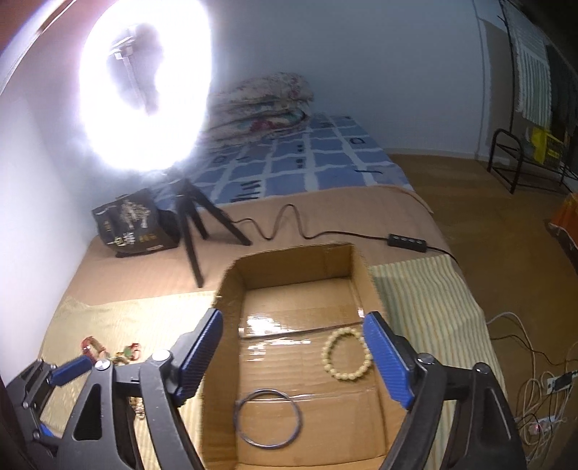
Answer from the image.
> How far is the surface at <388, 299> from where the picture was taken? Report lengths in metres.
Around 0.271 m.
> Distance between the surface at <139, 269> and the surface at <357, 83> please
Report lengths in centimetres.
Straight line: 153.8 cm.
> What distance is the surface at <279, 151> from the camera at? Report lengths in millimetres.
Roughly 810 mm.
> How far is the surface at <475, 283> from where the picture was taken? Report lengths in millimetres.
The camera is 593 mm from the surface at <475, 283>.
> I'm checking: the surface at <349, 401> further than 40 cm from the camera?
no
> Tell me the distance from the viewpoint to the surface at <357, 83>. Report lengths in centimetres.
110.3 cm, roughly.
